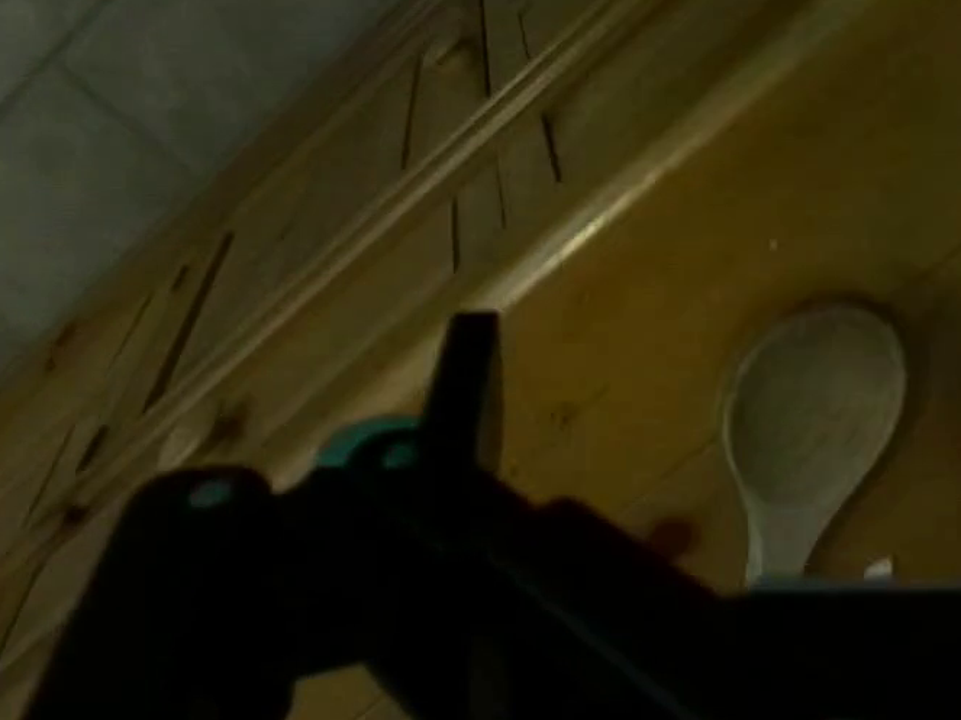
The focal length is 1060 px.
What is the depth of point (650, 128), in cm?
29.4
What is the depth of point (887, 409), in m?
0.322
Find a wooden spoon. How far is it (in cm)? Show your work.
Location: (812, 402)
Edge pixels: (745, 517), (872, 307)
Size in pixels = sqrt((872 - 745)^2 + (517 - 307)^2) = 245 px
Actual size: about 7.8 cm
Distance from the camera = focal length * actual size / size in pixels = 1060 * 7.8 / 245 = 33.7 cm
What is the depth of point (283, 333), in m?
0.574
